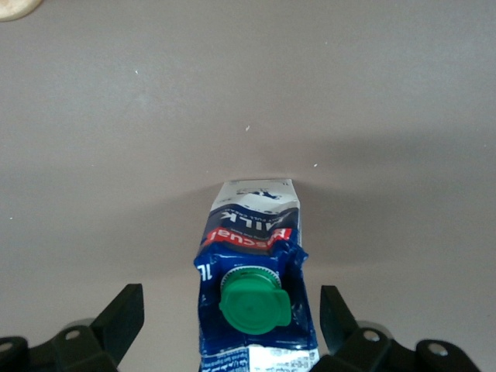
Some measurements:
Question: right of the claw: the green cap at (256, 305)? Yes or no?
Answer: Yes

